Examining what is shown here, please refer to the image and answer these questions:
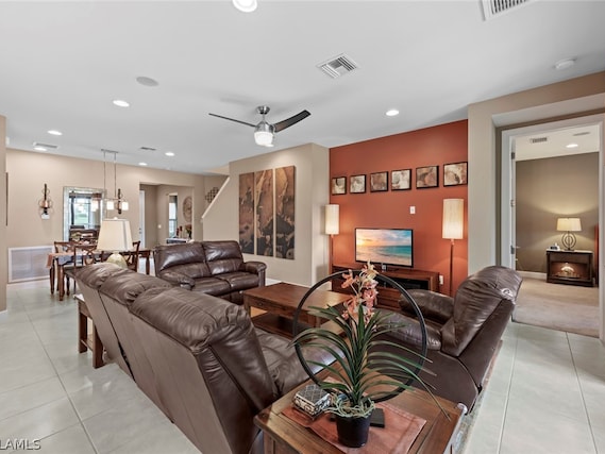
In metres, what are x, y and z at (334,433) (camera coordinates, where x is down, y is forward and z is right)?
(0.69, 0.95, 0.11)

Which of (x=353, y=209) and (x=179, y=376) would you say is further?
(x=353, y=209)

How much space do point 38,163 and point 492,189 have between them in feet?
27.7

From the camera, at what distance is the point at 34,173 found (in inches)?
243

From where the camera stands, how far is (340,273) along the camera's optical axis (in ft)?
3.56

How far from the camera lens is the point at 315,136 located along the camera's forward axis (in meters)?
4.83

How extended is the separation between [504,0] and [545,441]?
277cm

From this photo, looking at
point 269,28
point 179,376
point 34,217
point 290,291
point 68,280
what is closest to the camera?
point 179,376

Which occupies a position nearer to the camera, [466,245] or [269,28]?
[269,28]

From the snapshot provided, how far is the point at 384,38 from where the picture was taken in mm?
2252

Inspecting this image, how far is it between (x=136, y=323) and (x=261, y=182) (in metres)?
4.97

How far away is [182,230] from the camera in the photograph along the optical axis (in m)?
9.63

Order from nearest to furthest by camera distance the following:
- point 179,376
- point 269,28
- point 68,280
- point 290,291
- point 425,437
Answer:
point 425,437
point 179,376
point 269,28
point 290,291
point 68,280

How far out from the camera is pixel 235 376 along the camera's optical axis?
1116mm

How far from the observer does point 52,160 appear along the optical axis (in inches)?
251

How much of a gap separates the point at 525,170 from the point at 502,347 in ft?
17.3

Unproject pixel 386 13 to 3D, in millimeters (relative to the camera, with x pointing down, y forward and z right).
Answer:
(-1479, 1979, 581)

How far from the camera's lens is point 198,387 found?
114 centimetres

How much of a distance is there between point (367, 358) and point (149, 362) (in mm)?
1183

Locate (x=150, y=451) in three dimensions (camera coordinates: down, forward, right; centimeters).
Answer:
(127, 164, -86)

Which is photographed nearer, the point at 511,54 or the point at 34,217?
the point at 511,54

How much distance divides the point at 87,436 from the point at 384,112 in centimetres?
416

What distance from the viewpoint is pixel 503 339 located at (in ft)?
10.2
